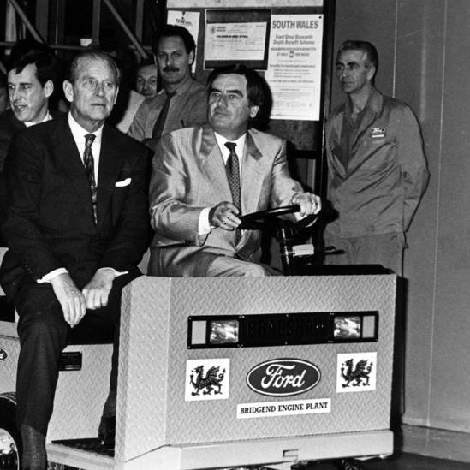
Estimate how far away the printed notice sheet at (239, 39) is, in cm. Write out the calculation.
Opposite edges: (204, 40), (266, 40)
Actual size ~ 34.6 cm
Size in pixels = 266 - 204 = 62 px
Focal length ~ 1300 px
Depth = focal length * actual size / size in pixels = 1300 * 34.6 / 62 = 725.5 cm
